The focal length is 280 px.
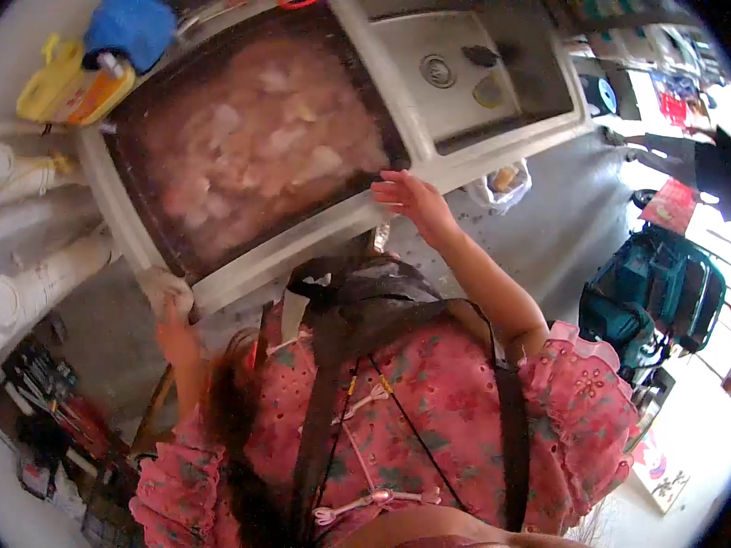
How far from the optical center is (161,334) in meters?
0.42

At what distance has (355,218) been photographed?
0.51 meters

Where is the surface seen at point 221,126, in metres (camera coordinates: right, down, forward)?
(-0.281, -0.298, 0.456)

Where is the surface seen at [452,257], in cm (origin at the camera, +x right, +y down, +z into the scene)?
(11.8, -2.2, 37.3)

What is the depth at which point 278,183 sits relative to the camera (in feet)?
1.67

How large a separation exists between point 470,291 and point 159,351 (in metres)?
0.55

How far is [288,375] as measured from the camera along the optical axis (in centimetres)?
23.6

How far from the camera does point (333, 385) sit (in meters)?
0.22

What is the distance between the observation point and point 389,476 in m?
0.15

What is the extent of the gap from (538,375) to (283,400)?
0.21 metres

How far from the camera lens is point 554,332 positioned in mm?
205

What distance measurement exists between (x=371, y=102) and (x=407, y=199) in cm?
28.5

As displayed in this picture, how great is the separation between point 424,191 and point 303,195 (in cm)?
26.0

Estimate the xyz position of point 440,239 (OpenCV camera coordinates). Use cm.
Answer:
(10.2, -4.7, 37.4)

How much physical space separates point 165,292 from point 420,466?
1.640ft

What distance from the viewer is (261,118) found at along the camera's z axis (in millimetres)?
461

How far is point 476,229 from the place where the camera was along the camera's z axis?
1473 millimetres
